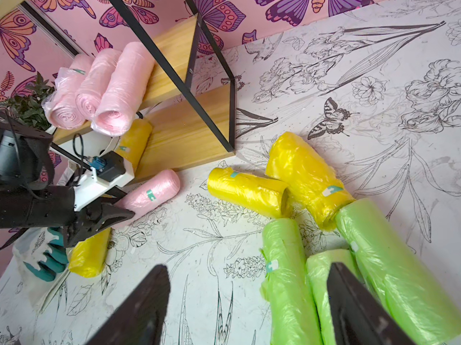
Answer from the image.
- lateral correction for the yellow roll @ (298, 165): Right 68 millimeters.
- the pale pink roll @ (122, 99) distance from fingertips: 301 millimeters.
- the yellow roll @ (298, 165) forward offset from the jaw tips along the gripper's pointing direction: 228 millimeters.
